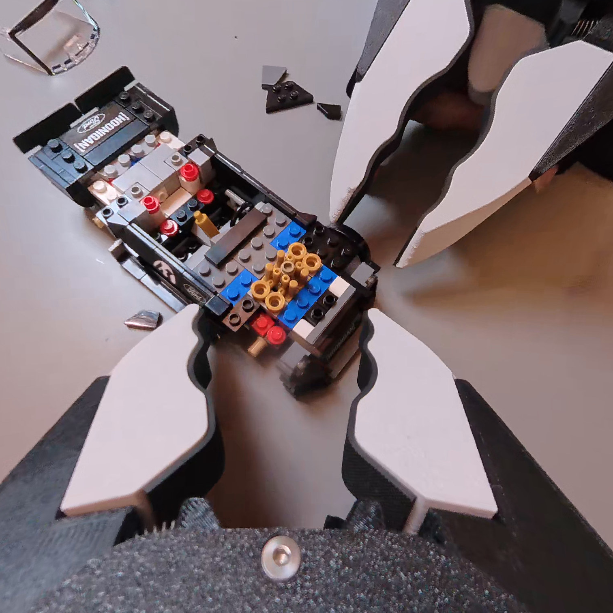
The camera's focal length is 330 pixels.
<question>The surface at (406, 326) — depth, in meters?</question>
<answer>0.167 m</answer>
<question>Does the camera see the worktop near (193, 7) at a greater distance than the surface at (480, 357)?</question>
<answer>Yes</answer>
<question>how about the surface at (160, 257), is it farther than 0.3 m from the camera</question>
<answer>No</answer>
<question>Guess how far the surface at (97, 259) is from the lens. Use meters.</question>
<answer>0.157 m</answer>
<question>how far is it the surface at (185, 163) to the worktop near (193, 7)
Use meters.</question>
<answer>0.154 m</answer>
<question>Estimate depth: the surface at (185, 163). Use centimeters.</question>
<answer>15.4 cm</answer>
